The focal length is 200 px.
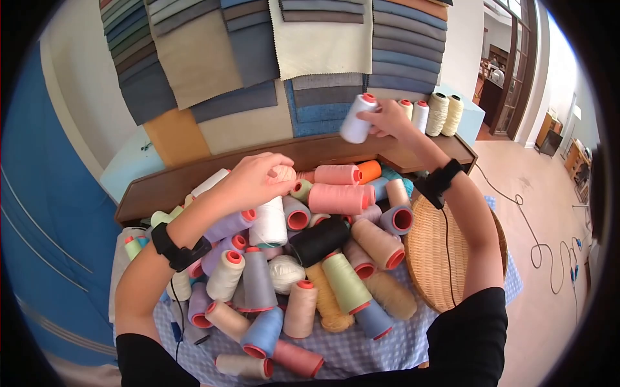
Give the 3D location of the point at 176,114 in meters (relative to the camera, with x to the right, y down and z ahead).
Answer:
(-0.336, -0.212, 0.426)

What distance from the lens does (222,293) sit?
297 mm

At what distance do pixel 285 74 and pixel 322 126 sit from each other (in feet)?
0.674

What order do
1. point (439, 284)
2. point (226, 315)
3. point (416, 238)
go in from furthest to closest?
point (416, 238), point (439, 284), point (226, 315)

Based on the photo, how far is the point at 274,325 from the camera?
0.913ft

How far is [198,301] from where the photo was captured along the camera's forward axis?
30.4cm

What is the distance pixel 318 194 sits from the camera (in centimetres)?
36.3

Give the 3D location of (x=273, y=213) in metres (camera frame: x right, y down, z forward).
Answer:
(-0.049, 0.034, 0.337)

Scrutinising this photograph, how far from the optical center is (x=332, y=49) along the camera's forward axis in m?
0.342

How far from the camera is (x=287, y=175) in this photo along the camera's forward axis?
1.376 feet

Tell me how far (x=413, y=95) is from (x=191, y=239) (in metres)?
0.614

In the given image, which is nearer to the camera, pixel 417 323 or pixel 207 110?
pixel 417 323

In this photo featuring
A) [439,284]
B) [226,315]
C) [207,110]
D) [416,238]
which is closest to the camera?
[226,315]

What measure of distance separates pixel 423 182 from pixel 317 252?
8.70 inches

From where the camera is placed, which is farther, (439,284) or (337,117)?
(337,117)

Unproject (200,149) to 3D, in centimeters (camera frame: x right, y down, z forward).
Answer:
(-30.6, -13.2, 53.5)

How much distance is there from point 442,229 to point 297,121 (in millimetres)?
479

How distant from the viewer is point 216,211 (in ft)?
0.714

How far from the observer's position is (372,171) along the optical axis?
46.8 centimetres

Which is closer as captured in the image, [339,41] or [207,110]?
[339,41]

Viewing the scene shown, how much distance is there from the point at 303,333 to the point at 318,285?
3.75 inches

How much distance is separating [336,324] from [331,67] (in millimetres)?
513

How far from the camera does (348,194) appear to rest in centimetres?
34.5
